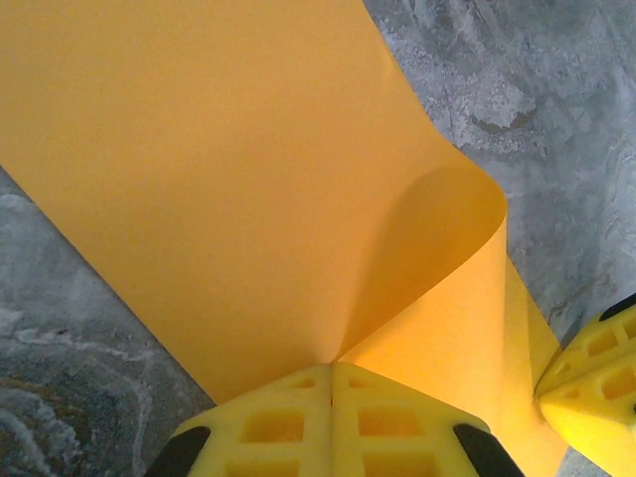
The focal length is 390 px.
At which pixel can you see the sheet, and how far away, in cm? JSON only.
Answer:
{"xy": [229, 179], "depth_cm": 8.8}

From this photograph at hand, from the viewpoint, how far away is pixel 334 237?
0.330 ft

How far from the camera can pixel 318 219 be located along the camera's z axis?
9.9 centimetres

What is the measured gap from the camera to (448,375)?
114 mm

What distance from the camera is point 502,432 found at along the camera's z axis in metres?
0.128

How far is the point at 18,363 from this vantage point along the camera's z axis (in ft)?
0.221

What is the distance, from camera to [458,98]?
0.130 m

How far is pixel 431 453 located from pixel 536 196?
0.397 feet

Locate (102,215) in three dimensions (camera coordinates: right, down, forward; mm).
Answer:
(-43, -5, 75)

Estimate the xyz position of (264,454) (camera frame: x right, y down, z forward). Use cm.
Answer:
(-0.9, 3.2, 5.8)

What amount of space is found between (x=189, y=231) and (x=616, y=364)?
12.7 cm

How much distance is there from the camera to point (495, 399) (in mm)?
127

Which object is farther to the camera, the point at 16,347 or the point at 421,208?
the point at 421,208

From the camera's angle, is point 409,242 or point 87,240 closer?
point 87,240

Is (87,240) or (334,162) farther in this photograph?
(334,162)

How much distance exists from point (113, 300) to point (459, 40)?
0.435ft

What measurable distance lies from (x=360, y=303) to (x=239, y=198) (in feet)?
0.135

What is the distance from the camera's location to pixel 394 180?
11.2 cm
